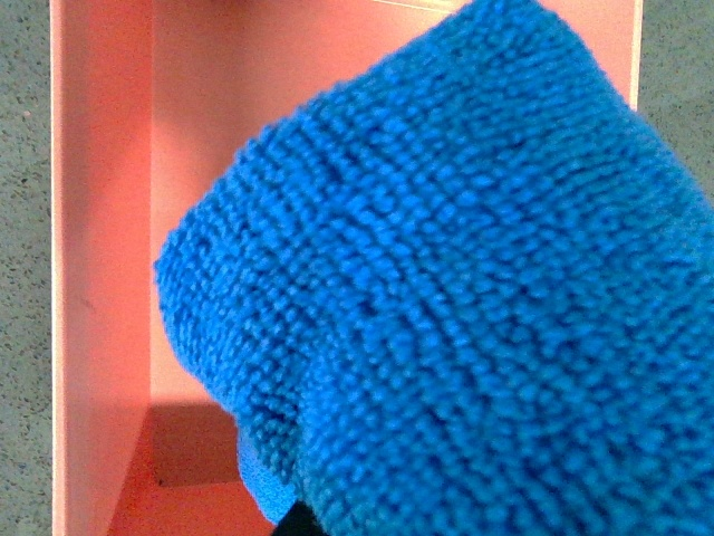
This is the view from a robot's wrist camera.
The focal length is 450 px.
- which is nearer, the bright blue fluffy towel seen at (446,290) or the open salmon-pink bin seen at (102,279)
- The bright blue fluffy towel.
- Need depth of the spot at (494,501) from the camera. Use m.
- 0.051 m.
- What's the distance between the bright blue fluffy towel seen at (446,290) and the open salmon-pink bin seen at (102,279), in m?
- 0.177 m.
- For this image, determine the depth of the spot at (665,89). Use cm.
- 34.0 cm.
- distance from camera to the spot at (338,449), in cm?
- 5.8 cm.
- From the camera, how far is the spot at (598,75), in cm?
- 7.2 cm.
